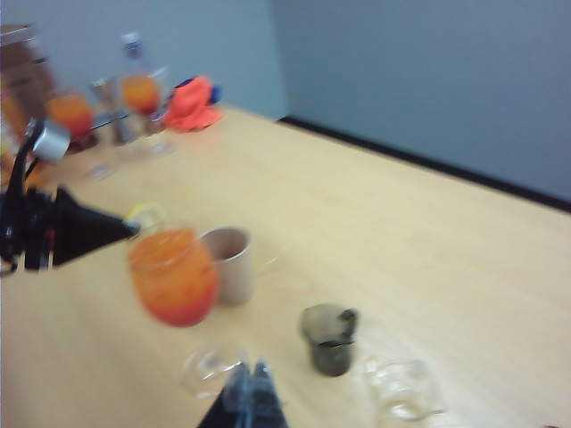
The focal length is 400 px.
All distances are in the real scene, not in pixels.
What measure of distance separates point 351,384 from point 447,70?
63.72 inches

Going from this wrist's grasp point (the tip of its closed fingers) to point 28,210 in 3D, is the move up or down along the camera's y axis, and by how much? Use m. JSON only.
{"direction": "up", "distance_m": 0.039}

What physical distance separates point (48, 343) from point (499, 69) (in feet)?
5.516

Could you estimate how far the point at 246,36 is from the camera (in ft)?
7.530

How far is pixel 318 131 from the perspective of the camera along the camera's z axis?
102.40 inches

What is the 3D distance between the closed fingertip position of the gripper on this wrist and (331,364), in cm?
37.8

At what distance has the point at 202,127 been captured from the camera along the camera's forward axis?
110.9 cm

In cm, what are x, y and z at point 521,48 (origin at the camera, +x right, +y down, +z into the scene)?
(83.0, -59.1, 146.4)

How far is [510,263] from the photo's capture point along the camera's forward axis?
56.8cm

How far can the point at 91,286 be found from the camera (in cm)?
63.7

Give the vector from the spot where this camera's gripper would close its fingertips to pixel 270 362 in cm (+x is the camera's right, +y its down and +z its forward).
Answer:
(-1.5, 14.2, 39.1)

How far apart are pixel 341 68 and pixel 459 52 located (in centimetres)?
69.5

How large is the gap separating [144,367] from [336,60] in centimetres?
200.3

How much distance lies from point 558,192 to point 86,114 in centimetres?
171.4

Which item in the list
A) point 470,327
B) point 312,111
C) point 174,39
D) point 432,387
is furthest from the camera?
point 312,111

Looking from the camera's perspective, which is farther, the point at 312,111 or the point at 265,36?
the point at 312,111

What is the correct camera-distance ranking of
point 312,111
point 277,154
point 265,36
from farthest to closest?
point 312,111
point 265,36
point 277,154

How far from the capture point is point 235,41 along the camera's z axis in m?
2.264

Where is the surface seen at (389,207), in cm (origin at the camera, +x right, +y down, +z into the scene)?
(17.3, -0.9, 71.0)

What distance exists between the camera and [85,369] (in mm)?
511

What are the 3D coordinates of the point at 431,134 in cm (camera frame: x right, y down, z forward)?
(68.2, -38.1, 197.3)

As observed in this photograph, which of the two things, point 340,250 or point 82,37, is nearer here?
point 340,250

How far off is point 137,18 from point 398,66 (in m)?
1.218

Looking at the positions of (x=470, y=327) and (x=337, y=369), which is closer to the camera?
(x=337, y=369)

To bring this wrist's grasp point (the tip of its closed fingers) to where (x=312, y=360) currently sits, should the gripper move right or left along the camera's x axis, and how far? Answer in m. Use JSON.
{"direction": "right", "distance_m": 0.034}

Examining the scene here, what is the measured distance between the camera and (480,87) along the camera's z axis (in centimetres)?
165.9

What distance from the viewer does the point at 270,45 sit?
243.6cm
